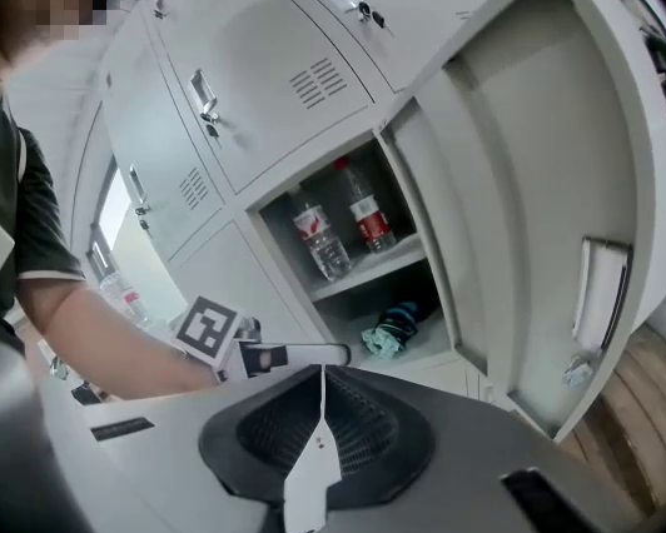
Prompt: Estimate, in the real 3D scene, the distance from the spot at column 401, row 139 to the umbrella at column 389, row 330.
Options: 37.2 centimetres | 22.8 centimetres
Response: 37.2 centimetres

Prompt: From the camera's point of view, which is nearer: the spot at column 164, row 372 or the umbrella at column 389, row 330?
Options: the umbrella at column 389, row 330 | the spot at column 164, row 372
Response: the spot at column 164, row 372

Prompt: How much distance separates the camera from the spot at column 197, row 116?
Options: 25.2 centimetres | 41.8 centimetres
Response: 25.2 centimetres

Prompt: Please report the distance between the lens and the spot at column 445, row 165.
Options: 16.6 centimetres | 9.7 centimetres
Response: 16.6 centimetres

